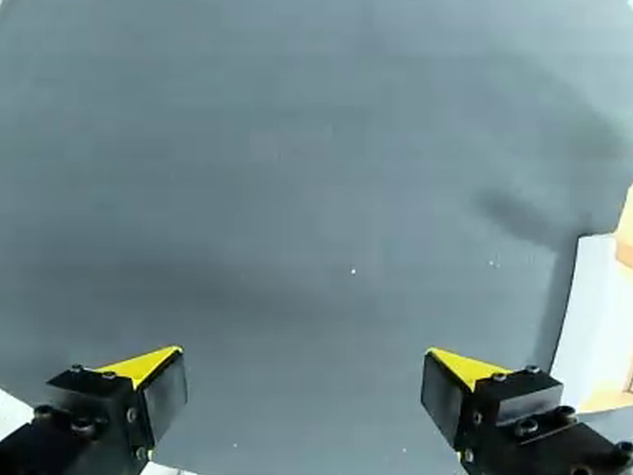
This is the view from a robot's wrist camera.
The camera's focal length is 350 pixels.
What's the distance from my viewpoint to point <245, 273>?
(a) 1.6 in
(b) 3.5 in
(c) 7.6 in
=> (c)
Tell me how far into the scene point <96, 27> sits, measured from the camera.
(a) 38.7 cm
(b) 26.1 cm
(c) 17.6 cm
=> (c)
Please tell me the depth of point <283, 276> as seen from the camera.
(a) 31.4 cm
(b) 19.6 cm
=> (b)
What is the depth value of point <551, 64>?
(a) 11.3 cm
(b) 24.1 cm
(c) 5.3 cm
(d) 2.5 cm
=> (b)
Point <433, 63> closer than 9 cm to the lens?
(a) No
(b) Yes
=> (a)
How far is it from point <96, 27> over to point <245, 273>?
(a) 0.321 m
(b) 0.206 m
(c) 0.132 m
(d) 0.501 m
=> (b)
